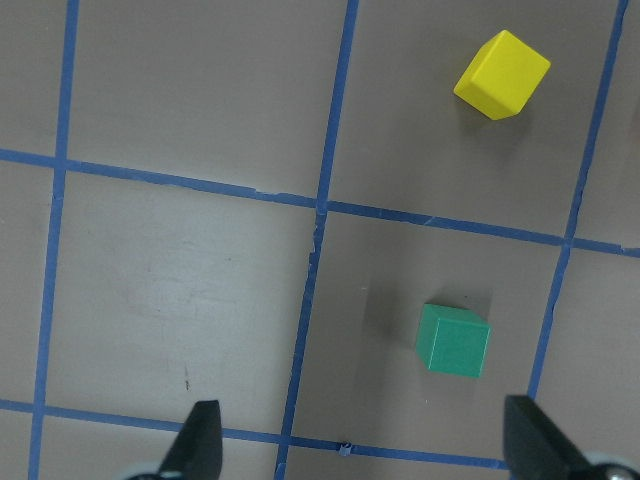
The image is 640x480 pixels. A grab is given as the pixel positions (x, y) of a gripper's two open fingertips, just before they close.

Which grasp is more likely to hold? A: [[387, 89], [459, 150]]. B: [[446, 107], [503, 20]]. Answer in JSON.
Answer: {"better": "B", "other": "misses"}

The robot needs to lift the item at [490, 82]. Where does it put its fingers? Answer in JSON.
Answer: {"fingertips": [[462, 56], [528, 102]]}

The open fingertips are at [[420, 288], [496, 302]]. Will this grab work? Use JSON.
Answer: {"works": false, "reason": "slips"}

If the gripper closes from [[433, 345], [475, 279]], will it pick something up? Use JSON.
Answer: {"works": false, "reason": "finger_hits_object"}

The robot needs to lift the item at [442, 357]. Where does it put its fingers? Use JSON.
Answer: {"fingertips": [[401, 341], [493, 344]]}

